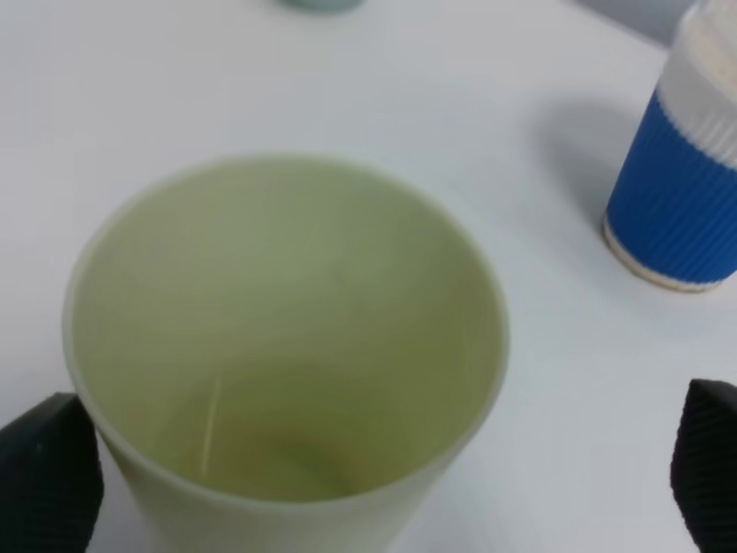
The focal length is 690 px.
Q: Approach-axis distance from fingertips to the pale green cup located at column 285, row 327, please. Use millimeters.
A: Approximately 53 millimetres
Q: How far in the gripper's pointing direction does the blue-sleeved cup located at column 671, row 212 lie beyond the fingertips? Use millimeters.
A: Approximately 143 millimetres
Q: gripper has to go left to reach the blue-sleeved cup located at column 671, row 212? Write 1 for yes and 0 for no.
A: 0
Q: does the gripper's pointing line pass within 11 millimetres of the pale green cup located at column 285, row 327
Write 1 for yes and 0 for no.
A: 0
